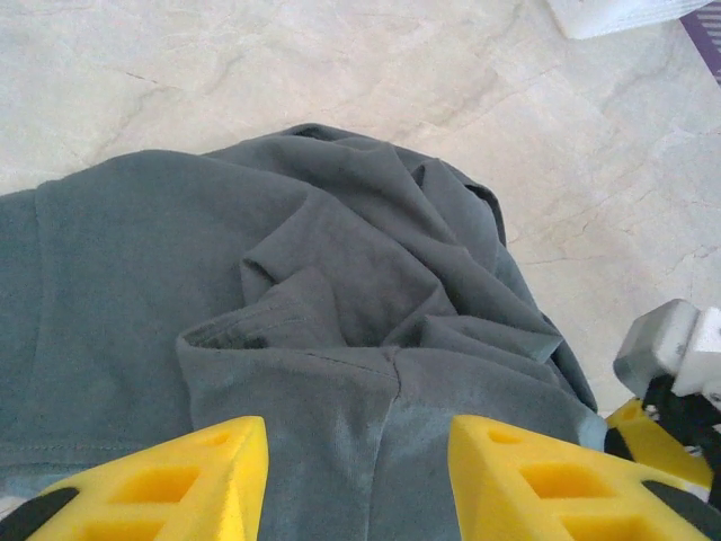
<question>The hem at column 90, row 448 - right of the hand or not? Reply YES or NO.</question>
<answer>NO</answer>
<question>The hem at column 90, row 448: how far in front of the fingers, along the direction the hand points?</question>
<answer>Moving straight along its axis, the tool tip reaches the level of the hem at column 90, row 448 after 6.0 centimeters.</answer>
